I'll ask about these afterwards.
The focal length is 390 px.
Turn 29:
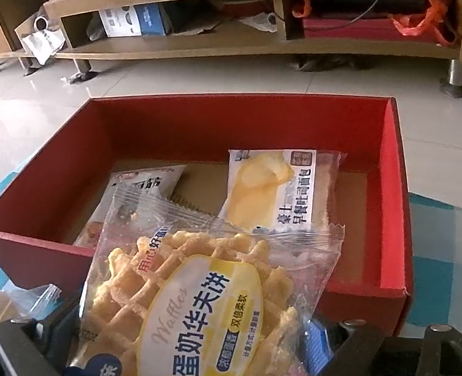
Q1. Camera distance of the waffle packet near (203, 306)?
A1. Close to 118 millimetres.

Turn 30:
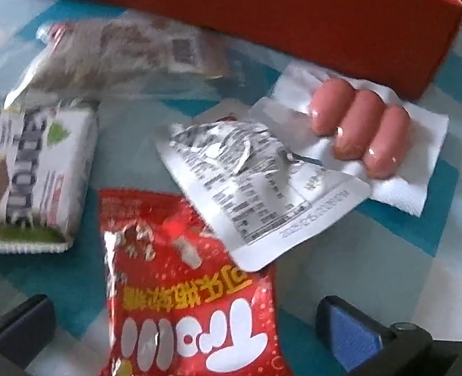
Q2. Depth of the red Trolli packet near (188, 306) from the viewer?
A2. The depth is 136 millimetres.

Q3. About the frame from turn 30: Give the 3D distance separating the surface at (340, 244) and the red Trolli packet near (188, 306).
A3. roughly 72 millimetres

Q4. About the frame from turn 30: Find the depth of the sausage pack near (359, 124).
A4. 183 millimetres or so.

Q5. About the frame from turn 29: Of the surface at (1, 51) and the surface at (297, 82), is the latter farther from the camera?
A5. No

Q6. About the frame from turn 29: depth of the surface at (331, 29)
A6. The depth is 824 millimetres.

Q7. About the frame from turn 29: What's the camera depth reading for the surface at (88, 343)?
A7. I'd say 108 millimetres.

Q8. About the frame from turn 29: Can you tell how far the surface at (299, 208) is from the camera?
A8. It's about 285 millimetres away.

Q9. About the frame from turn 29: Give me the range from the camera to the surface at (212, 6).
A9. 1083 millimetres, roughly.

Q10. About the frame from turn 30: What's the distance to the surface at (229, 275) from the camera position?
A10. That's 136 millimetres.

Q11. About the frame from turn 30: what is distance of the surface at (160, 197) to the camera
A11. Around 159 millimetres.

